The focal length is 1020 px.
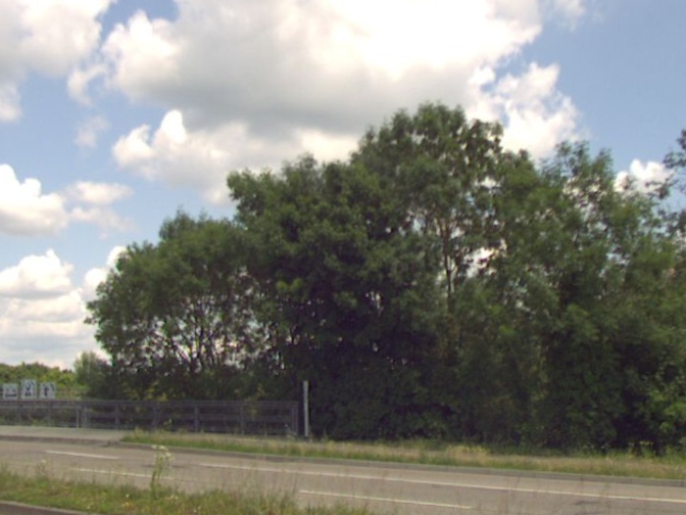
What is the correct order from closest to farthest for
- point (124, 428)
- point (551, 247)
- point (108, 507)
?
point (108, 507)
point (551, 247)
point (124, 428)

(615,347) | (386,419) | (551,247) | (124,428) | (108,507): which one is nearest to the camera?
(108,507)

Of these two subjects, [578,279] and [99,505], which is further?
[578,279]

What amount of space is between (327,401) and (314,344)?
1.83 meters

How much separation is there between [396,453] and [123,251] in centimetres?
1715

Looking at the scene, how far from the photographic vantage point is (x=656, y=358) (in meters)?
27.5

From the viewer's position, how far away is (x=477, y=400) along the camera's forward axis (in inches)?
1112

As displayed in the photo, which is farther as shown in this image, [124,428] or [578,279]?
[124,428]

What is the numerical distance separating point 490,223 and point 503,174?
1.75m

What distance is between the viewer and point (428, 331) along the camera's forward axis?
97.7ft

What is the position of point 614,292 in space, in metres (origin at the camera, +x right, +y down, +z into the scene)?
(7.22, 0.94, 27.76)

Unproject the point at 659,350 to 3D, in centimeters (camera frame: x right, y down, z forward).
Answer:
(812, 235, 2656)

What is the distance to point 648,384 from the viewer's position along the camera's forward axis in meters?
27.0

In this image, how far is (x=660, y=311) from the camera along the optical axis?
2694 centimetres

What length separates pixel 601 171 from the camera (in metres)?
26.7

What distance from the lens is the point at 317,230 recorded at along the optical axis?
2788cm

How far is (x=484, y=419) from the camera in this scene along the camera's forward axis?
28.9 meters

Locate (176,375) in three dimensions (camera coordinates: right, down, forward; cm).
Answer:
(-587, 400, 3530)

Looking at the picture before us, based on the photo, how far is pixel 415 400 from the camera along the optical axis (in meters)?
29.1

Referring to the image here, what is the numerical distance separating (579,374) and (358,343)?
6130mm

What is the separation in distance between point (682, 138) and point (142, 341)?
76.8 ft

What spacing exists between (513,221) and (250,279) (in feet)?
38.7

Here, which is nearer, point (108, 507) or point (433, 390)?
point (108, 507)
